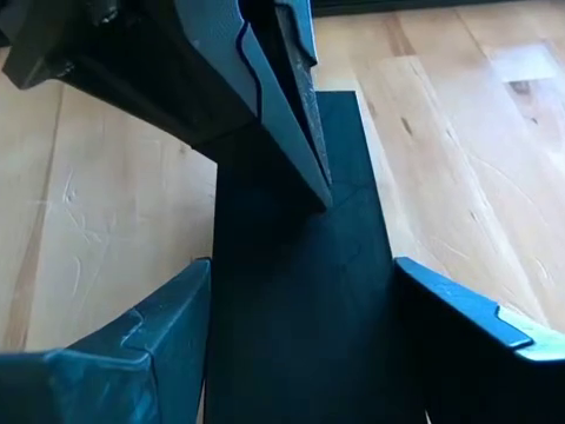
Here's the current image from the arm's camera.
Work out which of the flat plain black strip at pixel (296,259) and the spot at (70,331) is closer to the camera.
It's the flat plain black strip at pixel (296,259).
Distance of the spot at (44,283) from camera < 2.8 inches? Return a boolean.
False
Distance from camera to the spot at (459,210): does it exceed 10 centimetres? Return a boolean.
True
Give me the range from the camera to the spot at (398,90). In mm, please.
Its depth is about 225 millimetres.
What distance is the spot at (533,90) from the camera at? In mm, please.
Roughly 228 millimetres.
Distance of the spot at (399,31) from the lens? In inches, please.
Looks like 9.9 inches.
